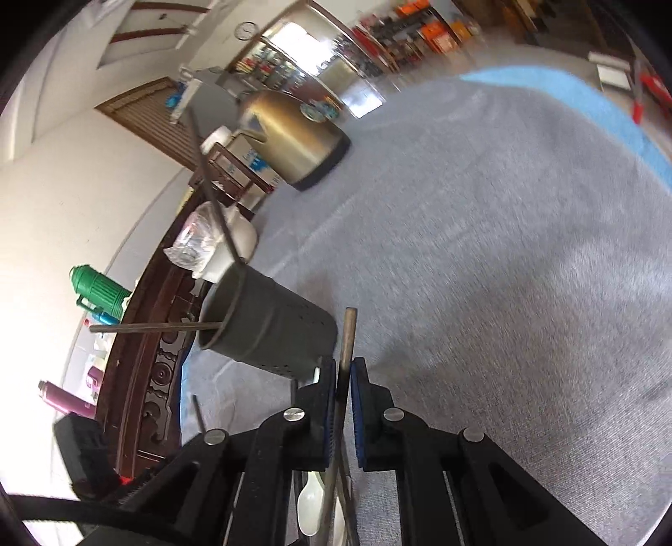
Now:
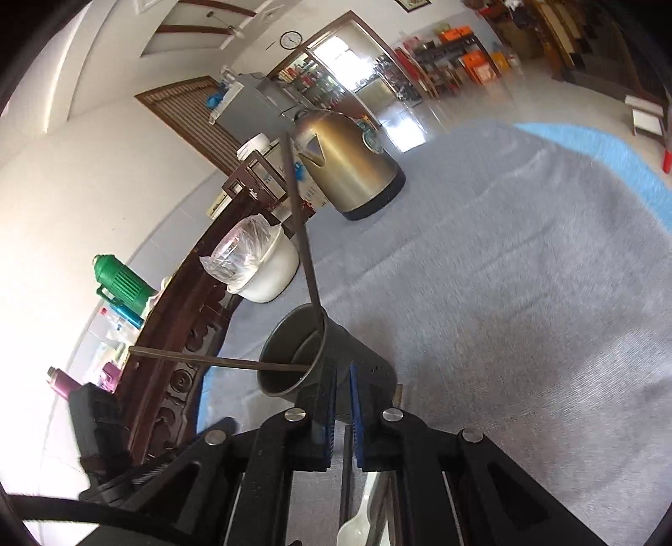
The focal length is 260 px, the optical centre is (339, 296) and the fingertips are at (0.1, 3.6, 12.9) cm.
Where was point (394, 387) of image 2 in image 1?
[335, 337]
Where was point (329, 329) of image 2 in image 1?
[247, 281]
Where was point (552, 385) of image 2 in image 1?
[497, 311]
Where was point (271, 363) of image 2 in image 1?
[211, 322]
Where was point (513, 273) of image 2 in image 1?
[448, 206]
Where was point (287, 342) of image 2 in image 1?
[223, 305]
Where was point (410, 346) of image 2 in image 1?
[350, 294]
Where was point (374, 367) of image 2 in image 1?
[303, 313]
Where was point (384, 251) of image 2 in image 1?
[328, 211]
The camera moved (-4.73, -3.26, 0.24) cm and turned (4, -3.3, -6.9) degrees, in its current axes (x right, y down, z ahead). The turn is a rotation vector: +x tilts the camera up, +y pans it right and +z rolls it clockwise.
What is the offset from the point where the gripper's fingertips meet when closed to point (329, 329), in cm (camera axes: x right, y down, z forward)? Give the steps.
Match in image 1: (247, 281)
Lens distortion: small
With the camera's turn undone = (247, 281) rotated by (-4, 3.3, 6.9) degrees = (265, 289)
Parallax in x = 265 - 329 = -64 px
Pixels from centre = 265 - 339 = -74 px
Depth = (focal length × move right - pixels from centre × move ahead) / parallax = (260 × (-4.73) - (-74) × 0.24) / (-64) = (-1229.8 - (-17.76)) / (-64) = -1212.04 / (-64) = 18.9 cm
Right of the camera = (x - centre x) × depth / focal length = (329 - 339) × 18.9 / 260 = -0.7 cm
Down from the camera = (y - centre y) × depth / focal length = (329 - 296) × 18.9 / 260 = 2.4 cm
From the fingertips = (right, down, depth) - fingertips = (-0.7, 2.4, 18.9) - (0.1, 3.6, 12.9) = (-0.8, -1.2, 6.0) cm
Between the fingers? no
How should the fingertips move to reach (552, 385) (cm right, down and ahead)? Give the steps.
Match in image 1: (497, 311)
Lens distortion: too large to triangulate
Depth ≈ 13.0 cm
Right of the camera ≈ 15.3 cm
Down from the camera ≈ 6.4 cm
From the fingertips = (right, down, depth) - fingertips = (15.3, 6.4, 13.0) - (0.1, 3.6, 12.9) = (15.2, 2.8, 0.1) cm
Between the fingers? no
